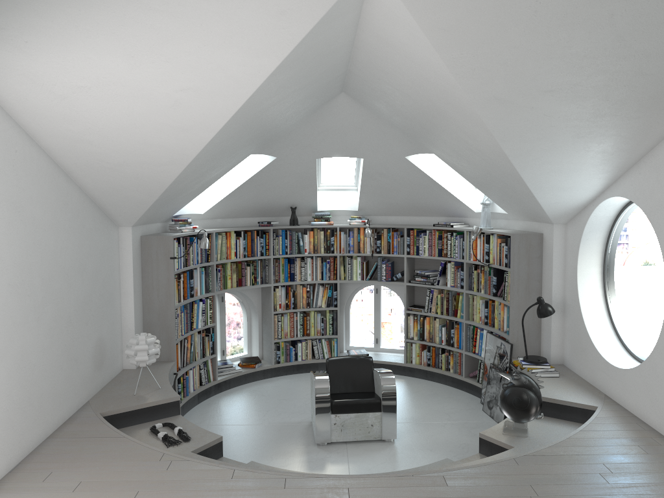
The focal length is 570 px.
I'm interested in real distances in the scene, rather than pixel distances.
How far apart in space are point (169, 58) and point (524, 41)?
199 cm

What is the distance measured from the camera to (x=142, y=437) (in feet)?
15.4

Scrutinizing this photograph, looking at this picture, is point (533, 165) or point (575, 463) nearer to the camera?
point (575, 463)

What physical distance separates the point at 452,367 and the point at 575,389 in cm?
228

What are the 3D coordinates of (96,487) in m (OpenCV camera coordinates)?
(-1.46, 1.59, 3.57)

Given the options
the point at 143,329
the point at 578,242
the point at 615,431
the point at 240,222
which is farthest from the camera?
the point at 240,222

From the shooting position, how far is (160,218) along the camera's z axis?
6433 mm

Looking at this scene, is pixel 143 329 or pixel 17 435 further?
pixel 143 329

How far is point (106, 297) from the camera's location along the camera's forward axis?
18.0 ft

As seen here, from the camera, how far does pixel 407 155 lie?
6.66m

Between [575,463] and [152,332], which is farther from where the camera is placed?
[152,332]

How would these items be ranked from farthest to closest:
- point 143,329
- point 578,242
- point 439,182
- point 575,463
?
1. point 439,182
2. point 143,329
3. point 578,242
4. point 575,463

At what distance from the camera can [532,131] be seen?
4114 mm

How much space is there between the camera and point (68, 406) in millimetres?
4657

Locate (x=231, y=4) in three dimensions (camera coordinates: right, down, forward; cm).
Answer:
(-50, -113, 287)

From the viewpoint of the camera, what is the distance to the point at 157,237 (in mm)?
6136

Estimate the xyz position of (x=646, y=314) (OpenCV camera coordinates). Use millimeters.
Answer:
(10702, 2801, 19539)

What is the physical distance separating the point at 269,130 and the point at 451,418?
370cm

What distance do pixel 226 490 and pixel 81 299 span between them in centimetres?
229

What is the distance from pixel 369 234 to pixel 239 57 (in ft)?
14.9

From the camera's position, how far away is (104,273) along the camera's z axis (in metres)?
5.46

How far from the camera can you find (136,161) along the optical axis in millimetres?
4467

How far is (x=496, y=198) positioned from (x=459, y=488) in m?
3.65
